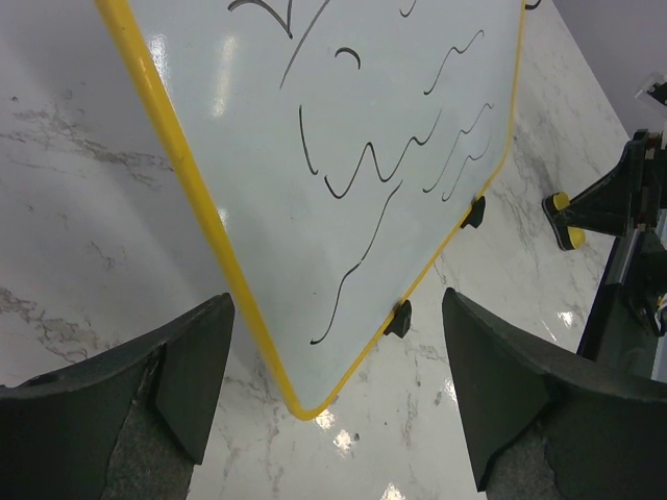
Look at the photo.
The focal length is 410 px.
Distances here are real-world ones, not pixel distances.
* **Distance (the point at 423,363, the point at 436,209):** 127 mm.
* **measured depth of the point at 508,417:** 90 mm.
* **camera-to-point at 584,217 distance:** 469 mm.
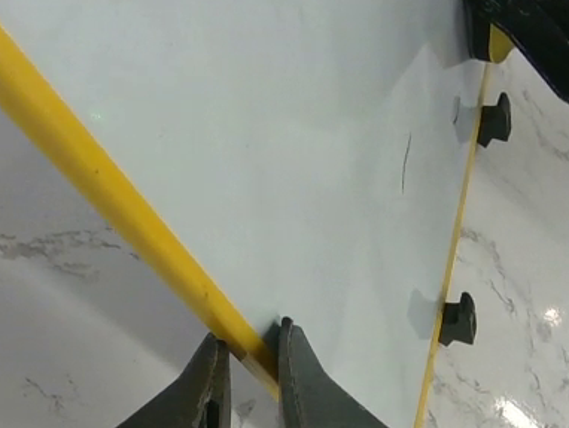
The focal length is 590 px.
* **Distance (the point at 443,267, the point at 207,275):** 211 mm.
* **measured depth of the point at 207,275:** 121 mm.
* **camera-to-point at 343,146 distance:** 187 mm.
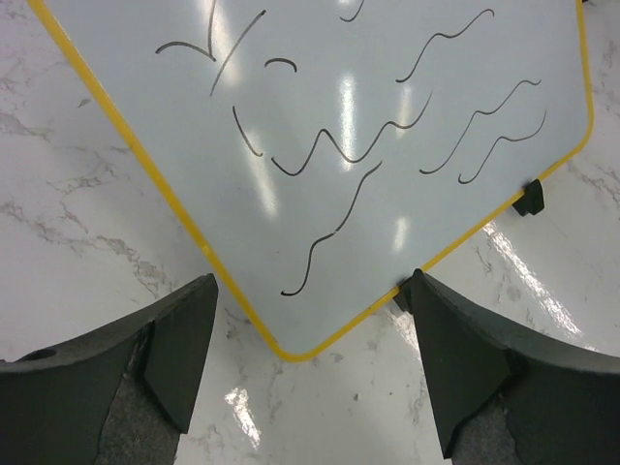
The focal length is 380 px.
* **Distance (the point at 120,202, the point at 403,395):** 281 mm.
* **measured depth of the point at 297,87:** 221 mm.
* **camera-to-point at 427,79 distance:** 257 mm.
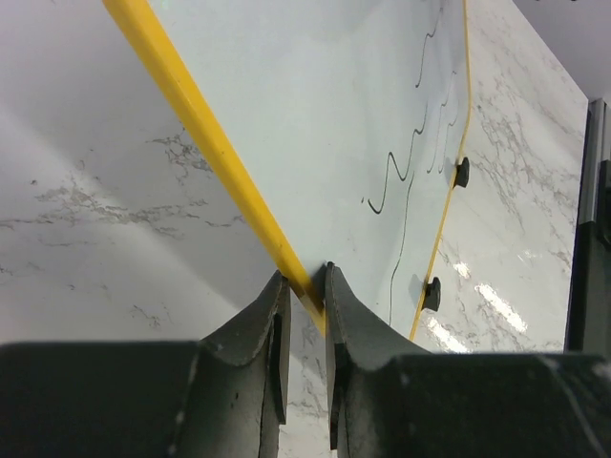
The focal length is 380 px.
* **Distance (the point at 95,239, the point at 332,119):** 154 mm.
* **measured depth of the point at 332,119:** 139 mm.
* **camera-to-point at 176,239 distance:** 233 mm.
